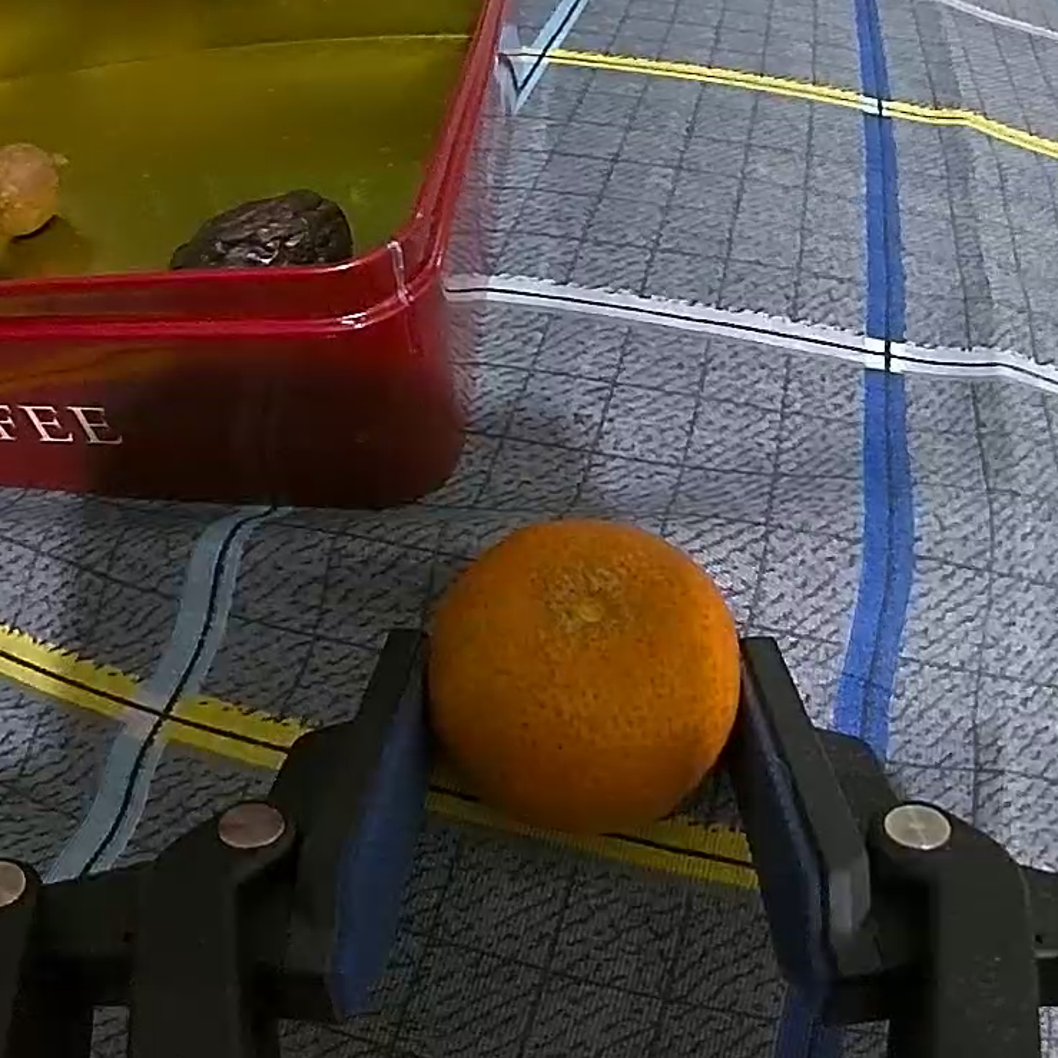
Determine the physical width of the orange located at <581, 654>. Approximately 3.7 cm.
Estimate the distance between the camera and the orange located at <581, 654>. Approximately 9.8 cm.
